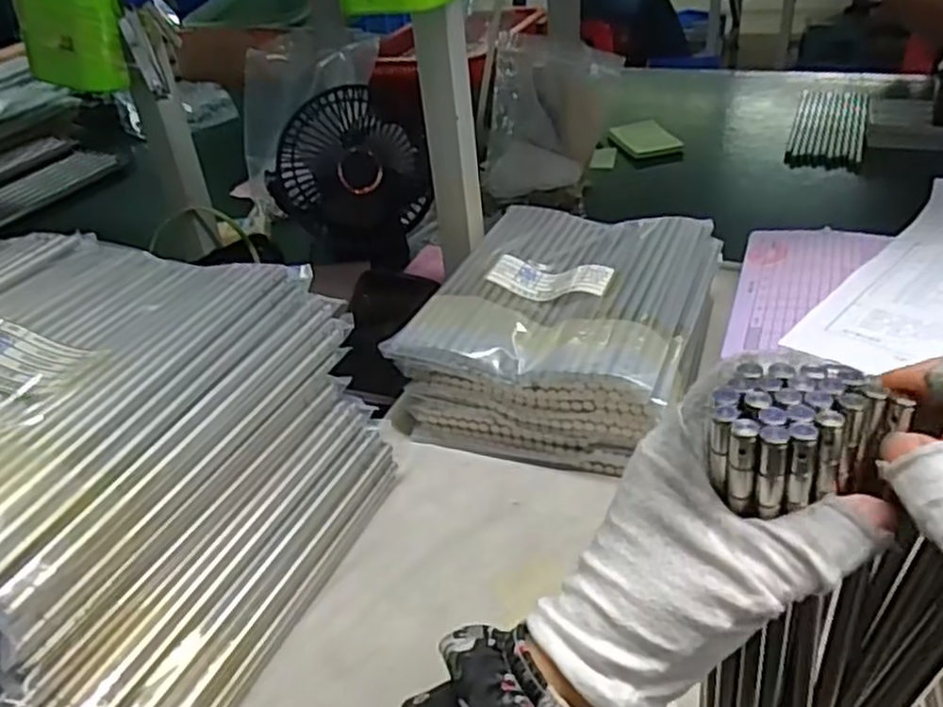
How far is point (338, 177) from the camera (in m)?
0.691
